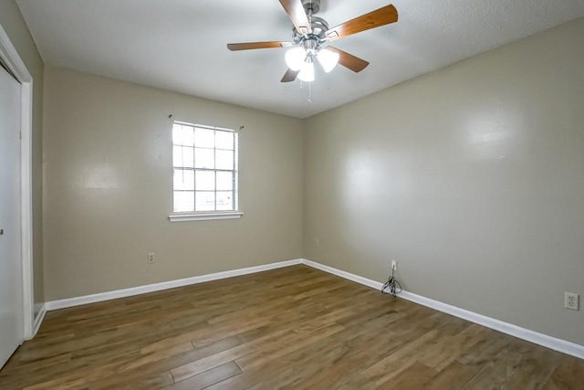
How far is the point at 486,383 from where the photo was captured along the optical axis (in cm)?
174

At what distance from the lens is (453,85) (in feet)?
8.99

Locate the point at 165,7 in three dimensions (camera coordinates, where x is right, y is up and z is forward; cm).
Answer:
(-90, 133, 192)

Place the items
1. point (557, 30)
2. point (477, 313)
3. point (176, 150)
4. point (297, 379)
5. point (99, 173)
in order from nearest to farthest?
point (297, 379)
point (557, 30)
point (477, 313)
point (99, 173)
point (176, 150)

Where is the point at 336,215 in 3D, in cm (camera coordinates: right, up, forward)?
(67, -31, 409)

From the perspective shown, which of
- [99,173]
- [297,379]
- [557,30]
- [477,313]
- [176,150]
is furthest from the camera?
[176,150]

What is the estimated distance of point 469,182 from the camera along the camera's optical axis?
8.63ft

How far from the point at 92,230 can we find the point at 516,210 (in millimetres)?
4206

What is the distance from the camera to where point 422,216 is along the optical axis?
3.02 metres

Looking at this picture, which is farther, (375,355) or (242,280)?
(242,280)

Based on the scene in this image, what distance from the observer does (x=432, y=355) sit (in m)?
2.02

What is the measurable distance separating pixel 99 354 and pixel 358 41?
128 inches

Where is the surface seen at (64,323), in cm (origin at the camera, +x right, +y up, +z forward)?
(-210, -119, 248)

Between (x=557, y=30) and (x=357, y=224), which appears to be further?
(x=357, y=224)

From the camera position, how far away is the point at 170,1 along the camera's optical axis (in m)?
1.85

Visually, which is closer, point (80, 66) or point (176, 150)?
point (80, 66)

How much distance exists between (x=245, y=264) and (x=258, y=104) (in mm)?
2389

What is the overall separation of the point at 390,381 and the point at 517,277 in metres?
1.52

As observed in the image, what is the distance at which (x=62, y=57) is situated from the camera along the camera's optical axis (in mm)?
2609

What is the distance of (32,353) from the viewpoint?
2.00 metres

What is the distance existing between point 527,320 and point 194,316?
2.98 m

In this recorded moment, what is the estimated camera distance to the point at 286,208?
179 inches

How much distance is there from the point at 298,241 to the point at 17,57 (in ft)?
12.8
